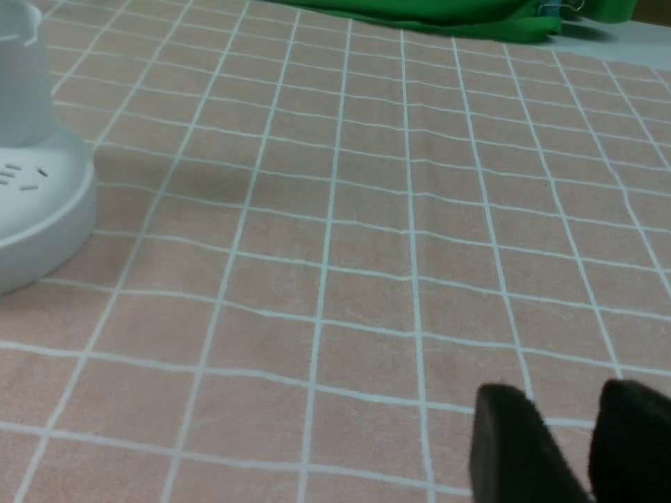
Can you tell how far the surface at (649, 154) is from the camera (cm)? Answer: About 46.5 cm
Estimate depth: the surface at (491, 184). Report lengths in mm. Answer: About 405 mm
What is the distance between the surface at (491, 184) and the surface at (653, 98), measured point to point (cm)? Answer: About 23.4 cm
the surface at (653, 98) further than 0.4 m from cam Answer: Yes
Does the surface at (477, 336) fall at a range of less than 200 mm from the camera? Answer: No
